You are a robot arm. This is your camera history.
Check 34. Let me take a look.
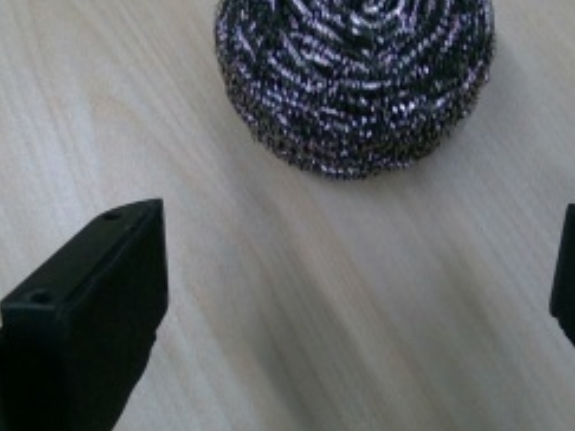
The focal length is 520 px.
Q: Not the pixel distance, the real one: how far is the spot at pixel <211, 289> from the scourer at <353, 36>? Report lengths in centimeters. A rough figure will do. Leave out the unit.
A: 7
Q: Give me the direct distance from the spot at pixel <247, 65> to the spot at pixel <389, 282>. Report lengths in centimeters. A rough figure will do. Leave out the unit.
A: 6
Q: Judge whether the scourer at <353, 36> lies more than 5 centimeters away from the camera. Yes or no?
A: yes
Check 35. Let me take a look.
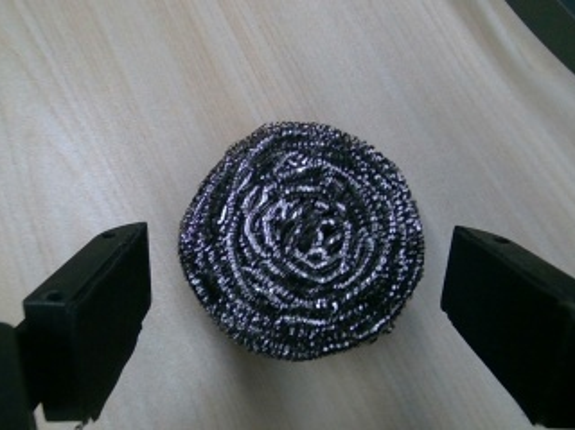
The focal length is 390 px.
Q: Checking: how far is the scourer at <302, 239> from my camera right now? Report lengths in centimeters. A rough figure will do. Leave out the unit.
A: 9
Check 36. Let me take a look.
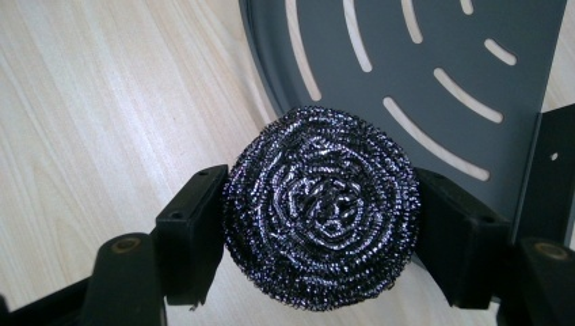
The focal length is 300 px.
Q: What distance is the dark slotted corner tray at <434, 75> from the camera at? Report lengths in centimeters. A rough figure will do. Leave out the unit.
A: 20
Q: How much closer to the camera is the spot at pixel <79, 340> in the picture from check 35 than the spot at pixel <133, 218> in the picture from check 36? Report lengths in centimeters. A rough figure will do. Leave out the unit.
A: 14
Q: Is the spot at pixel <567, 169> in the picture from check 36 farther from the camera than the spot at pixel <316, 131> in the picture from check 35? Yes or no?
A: yes
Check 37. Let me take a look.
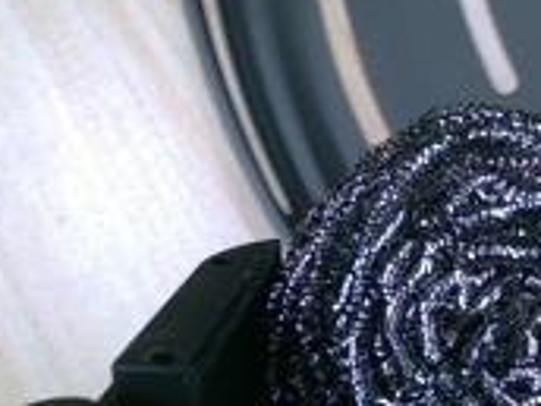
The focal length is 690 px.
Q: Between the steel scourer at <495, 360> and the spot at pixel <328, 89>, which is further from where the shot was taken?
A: spot at pixel <328, 89>
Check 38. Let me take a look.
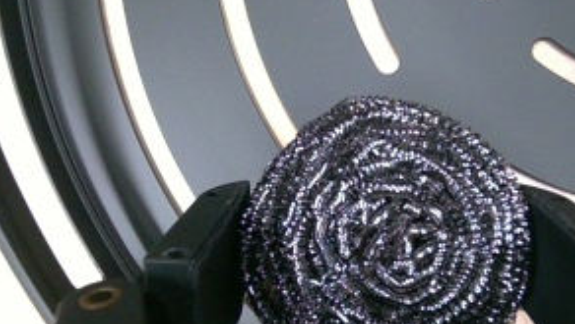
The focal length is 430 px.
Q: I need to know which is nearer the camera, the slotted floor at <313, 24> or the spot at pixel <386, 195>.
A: spot at pixel <386, 195>
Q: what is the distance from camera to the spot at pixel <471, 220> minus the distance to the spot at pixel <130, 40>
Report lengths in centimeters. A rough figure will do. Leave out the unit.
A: -9
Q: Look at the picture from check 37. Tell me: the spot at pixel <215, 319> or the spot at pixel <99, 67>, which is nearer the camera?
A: spot at pixel <215, 319>
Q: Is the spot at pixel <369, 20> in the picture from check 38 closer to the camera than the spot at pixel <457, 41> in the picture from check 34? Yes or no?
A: no
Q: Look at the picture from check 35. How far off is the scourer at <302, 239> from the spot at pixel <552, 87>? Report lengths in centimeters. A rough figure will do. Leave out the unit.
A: 11
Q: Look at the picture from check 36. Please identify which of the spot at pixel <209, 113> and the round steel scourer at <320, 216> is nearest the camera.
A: round steel scourer at <320, 216>
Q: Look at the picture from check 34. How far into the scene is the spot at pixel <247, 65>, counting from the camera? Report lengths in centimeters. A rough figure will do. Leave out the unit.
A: 10
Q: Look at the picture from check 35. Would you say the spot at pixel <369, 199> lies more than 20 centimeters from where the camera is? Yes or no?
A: no
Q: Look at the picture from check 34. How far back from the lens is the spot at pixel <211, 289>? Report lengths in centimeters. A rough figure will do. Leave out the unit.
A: 13
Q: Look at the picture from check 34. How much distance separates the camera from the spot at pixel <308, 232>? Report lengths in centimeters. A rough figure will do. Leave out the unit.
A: 13
